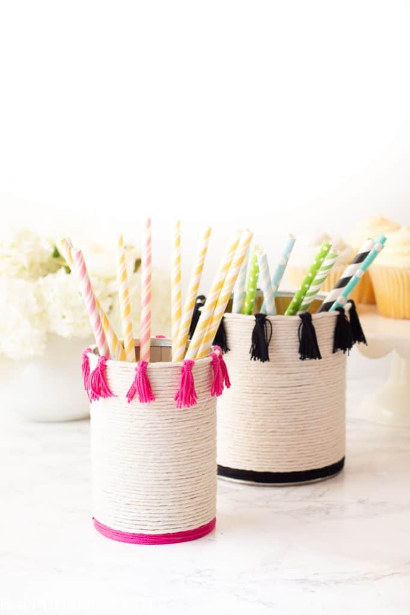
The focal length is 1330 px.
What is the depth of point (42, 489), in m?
0.922
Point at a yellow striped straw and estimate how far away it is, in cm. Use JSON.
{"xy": [177, 284], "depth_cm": 83.8}
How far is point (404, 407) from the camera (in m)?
1.102
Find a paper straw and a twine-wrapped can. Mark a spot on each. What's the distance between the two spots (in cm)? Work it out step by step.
Paper straw: pixel (146, 295), depth ≈ 81.8 cm
Twine-wrapped can: pixel (153, 453), depth ≈ 80.2 cm
Gap in the image plane ≈ 9.6 cm
Depth gap = 81.8 - 80.2 = 1.6 cm
Straight-line distance = √(gap in the image plane² + depth gap²) = √(9.6² + 1.6²) = 9.7 cm
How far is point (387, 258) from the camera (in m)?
1.111
